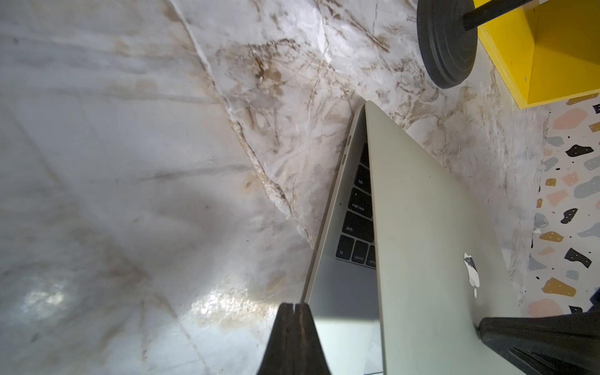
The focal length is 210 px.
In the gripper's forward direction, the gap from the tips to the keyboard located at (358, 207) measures 9.0 cm.
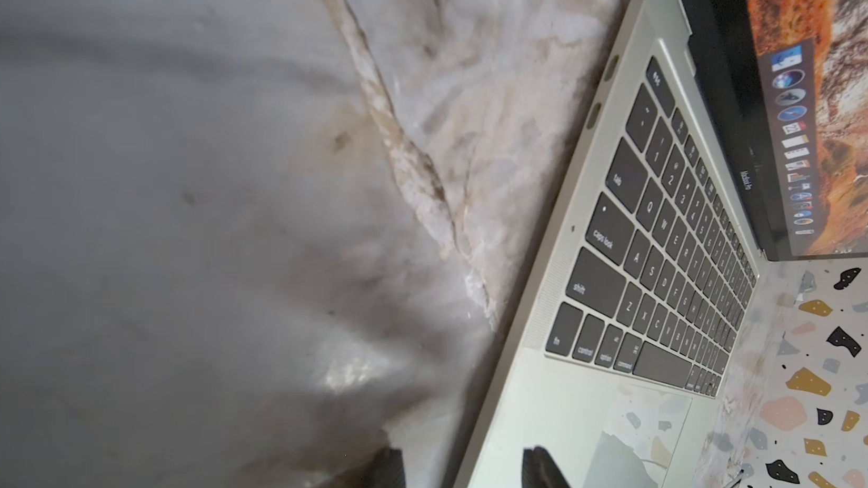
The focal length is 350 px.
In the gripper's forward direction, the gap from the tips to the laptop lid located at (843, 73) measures 8.8 cm.
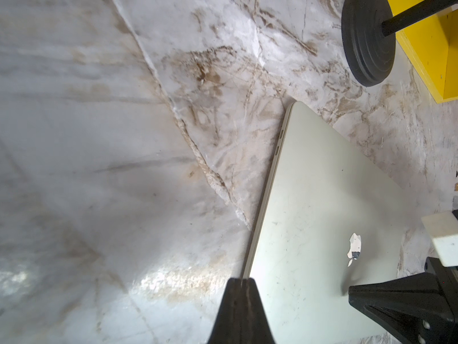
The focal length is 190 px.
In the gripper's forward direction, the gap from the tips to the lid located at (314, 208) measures 10.0 cm.
